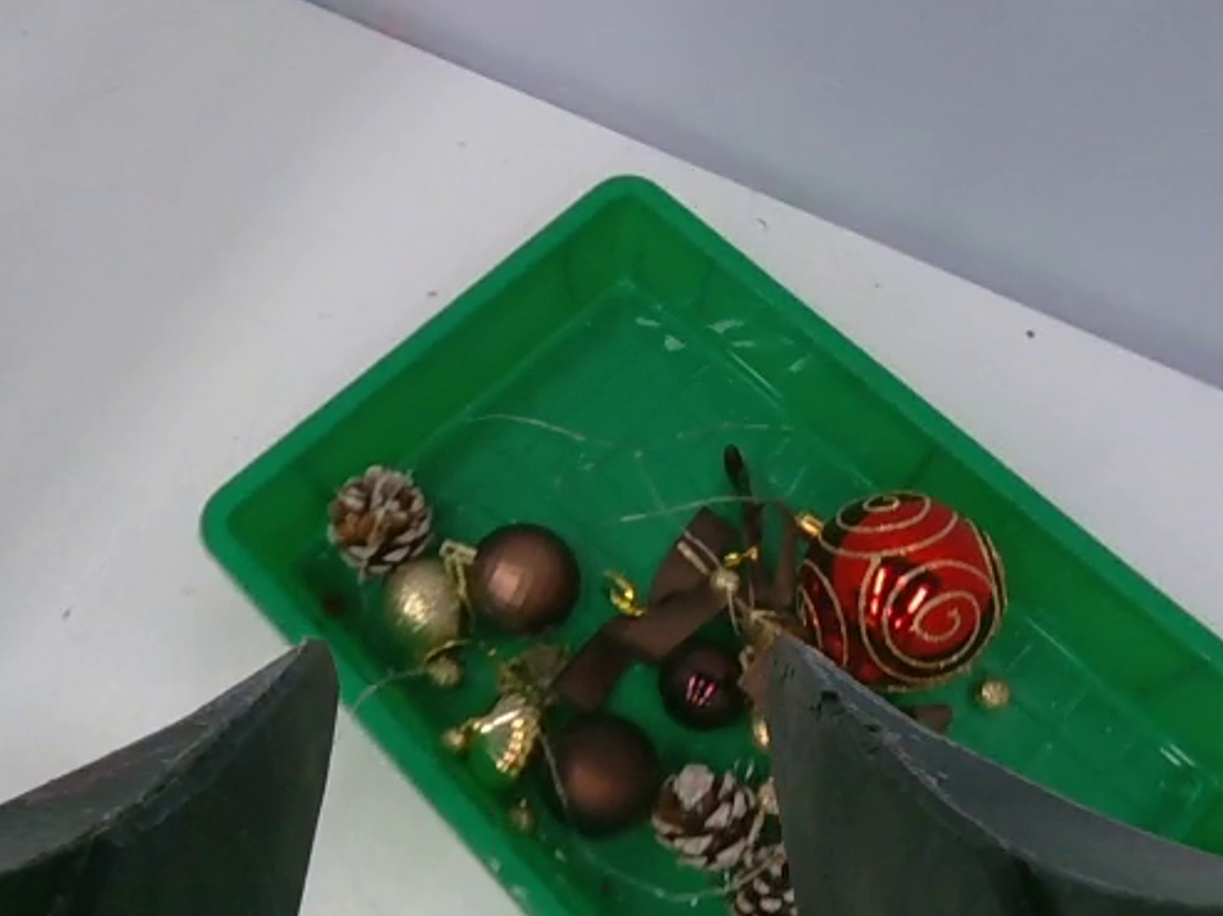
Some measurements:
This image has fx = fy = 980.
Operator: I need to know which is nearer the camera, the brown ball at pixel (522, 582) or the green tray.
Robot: Should be the brown ball.
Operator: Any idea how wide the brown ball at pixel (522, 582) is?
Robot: 4.4 cm
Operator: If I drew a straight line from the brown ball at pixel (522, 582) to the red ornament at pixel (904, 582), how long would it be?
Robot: It comes to 14.3 cm.
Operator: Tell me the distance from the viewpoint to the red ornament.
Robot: I'd estimate 34.9 cm.
